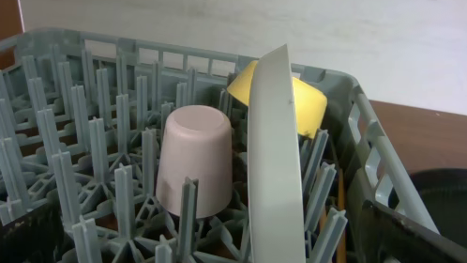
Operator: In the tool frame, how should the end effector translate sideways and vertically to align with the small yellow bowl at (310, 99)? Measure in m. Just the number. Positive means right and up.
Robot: 0.102, -0.056
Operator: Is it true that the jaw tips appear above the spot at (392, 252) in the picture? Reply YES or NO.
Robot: YES
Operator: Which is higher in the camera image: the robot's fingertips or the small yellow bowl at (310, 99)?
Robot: the small yellow bowl at (310, 99)
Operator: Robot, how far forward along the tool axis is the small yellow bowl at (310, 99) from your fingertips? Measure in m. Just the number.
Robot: 0.218
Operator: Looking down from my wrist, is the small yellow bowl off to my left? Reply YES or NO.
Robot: NO
